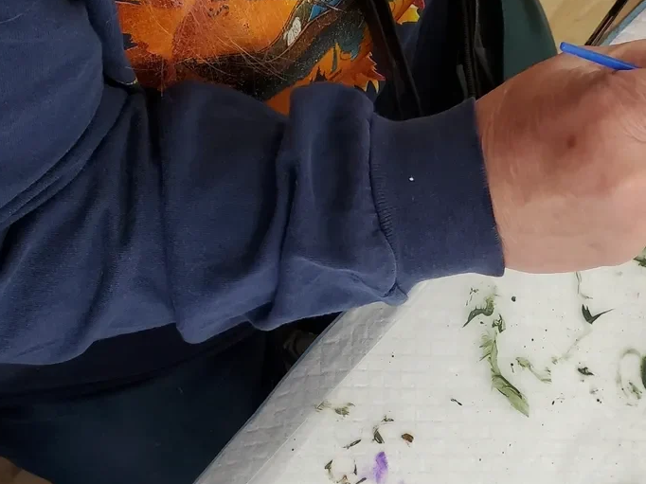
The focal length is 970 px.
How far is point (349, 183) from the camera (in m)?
0.485
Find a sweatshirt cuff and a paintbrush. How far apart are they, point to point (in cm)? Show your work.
Sweatshirt cuff: pixel (435, 196), depth: about 49.1 cm
Paintbrush: pixel (626, 65), depth: about 52.8 cm
Difference across the image: about 12.9 cm
Depth difference = 52.8 - 49.1 = 3.7 cm
Total distance = sqrt(difference across the image^2 + depth difference^2) = sqrt(12.9^2 + 3.7^2) = 13.4 cm
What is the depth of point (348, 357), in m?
0.571
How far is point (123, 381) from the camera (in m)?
0.645
